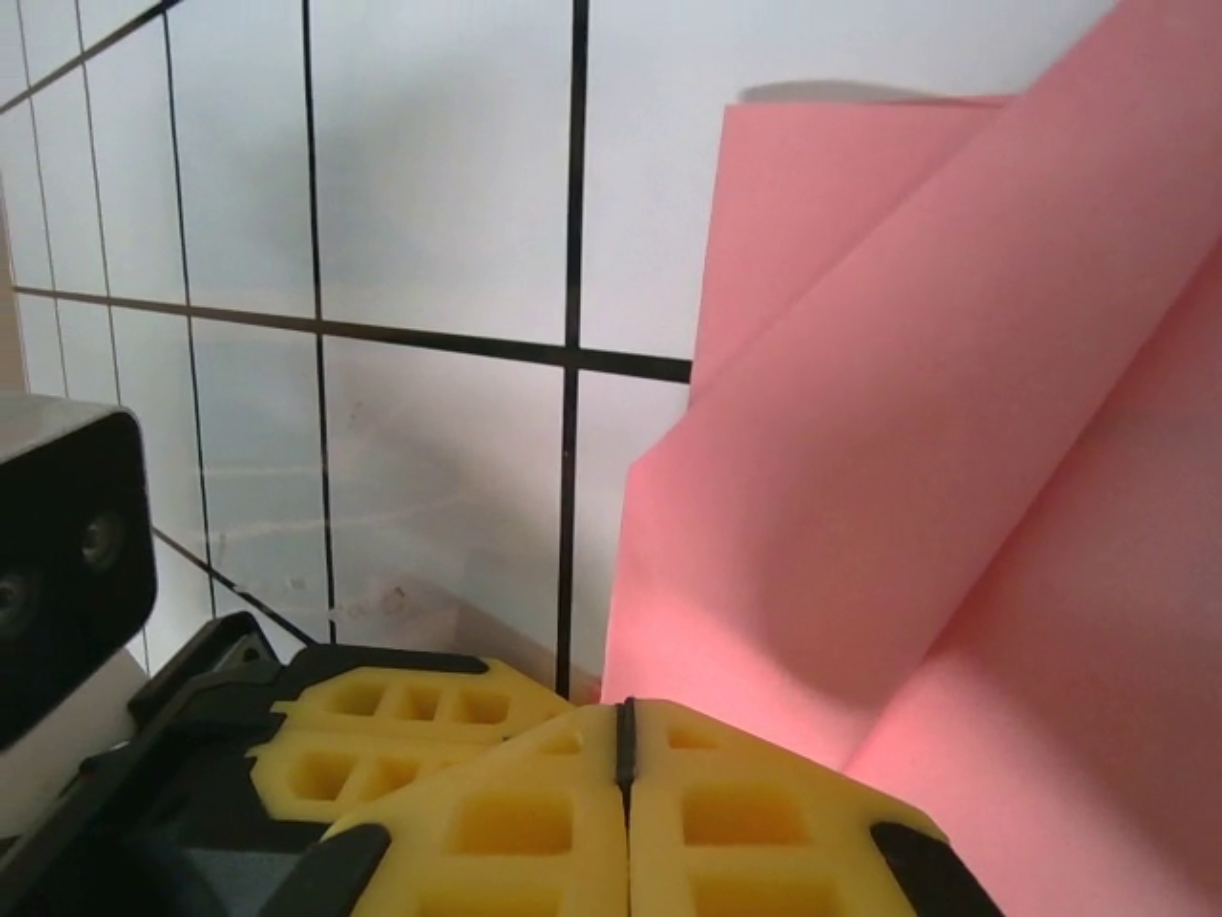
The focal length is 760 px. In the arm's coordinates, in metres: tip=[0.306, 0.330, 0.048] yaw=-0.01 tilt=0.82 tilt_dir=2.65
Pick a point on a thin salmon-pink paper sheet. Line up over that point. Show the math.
Thin salmon-pink paper sheet: at (948, 430)
Where the gripper would land: (768, 670)
Gap right in the image ≈ 0.027 m
Gap up in the image ≈ 0.038 m
Image right, in the arm's axes = (cos(yaw), sin(yaw)) = (cos(-0.01), sin(-0.01)) = (1.000, -0.010)
Image up, in the arm's axes = (-sin(yaw), cos(yaw)) = (0.010, 1.000)
Move = gap right · image right + gap up · image up = 0.027 · (1.000, -0.010) + 0.038 · (0.010, 1.000) = (0.027, 0.038) m
New position = tip + move = (0.306, 0.330) + (0.027, 0.038) = (0.333, 0.368) m
Distance to move = √(0.027² + 0.038²) = 0.047 m
Lined up before moving (within 0.02 m)? 0.047 ≥ 0.02, so no
